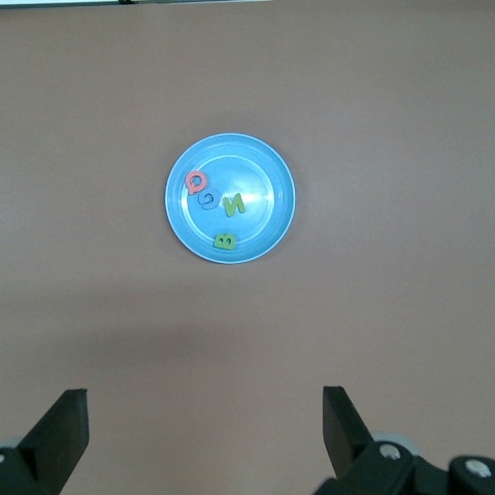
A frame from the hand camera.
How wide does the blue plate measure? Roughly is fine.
20 centimeters.
